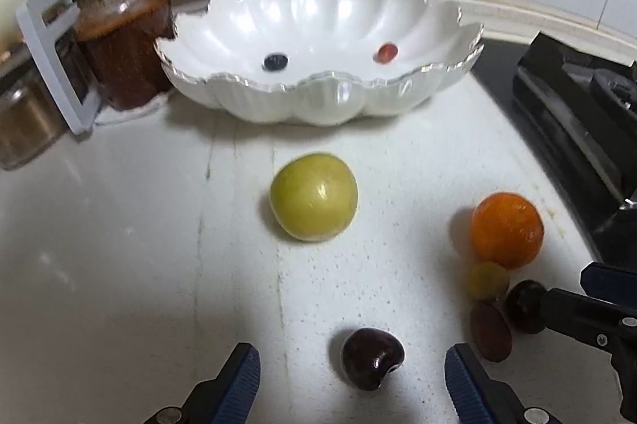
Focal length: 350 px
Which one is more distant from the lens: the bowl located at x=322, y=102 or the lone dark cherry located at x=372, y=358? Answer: bowl
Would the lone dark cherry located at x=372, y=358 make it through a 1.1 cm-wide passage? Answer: Nope.
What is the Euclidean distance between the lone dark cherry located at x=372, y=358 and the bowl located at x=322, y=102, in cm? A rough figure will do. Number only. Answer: 15
